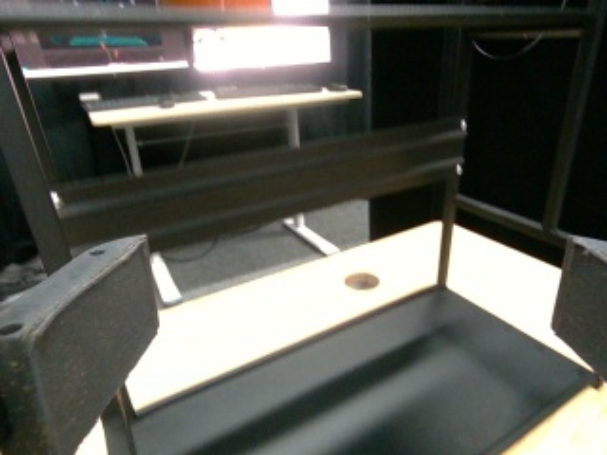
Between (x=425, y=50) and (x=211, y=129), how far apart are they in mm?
873

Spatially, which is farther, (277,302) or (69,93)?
(69,93)

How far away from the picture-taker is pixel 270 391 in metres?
0.371

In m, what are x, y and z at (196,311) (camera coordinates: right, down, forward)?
(-0.127, 0.100, 0.493)

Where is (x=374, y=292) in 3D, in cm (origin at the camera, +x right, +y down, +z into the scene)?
(8.8, 8.1, 51.0)

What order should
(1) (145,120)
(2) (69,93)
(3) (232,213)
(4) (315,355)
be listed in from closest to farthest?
(3) (232,213) → (4) (315,355) → (1) (145,120) → (2) (69,93)

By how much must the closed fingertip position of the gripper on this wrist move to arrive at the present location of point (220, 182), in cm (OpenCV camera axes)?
(-6.9, -3.9, 17.4)

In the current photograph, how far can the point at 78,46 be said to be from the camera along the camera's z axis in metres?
1.493

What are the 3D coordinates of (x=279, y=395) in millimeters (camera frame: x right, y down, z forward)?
(-21, 150, 368)

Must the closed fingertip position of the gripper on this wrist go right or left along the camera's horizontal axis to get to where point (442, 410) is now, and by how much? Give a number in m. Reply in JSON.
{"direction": "right", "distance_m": 0.107}

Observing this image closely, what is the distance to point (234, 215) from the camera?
0.984 ft

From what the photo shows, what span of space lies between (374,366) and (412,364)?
37 mm

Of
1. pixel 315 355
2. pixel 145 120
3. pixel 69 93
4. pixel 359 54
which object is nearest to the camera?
pixel 315 355

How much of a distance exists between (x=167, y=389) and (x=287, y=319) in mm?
144

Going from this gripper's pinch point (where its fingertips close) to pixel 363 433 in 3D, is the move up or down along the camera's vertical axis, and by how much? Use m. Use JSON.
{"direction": "down", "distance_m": 0.158}

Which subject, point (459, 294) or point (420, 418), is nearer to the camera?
point (420, 418)

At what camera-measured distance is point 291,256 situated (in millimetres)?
1923

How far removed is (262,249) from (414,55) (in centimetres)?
108.5

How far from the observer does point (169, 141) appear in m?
1.610

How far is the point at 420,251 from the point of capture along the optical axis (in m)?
0.606

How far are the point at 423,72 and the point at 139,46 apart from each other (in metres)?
1.077

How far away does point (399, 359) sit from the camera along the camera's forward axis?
1.323 ft

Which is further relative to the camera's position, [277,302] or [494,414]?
[277,302]

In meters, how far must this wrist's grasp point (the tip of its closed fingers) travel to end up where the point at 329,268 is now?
0.459

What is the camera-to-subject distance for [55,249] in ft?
0.764

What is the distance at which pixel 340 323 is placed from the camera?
17.66 inches

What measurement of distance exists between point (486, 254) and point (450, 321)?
166 mm
